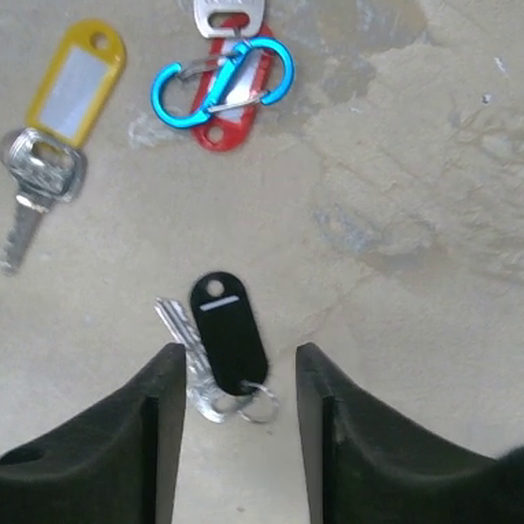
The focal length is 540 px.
Input: To widen the gap between the yellow tag near 88,64 and the blue clip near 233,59, which way in the picture should the yellow tag near 88,64 be slid, left or right?
[a] left [b] right
Output: [a]
Input: If a sideways scanning beam hits the blue clip after the yellow tag near 88,64, is it travelling toward the left or right?
[a] right [b] left
Output: [a]
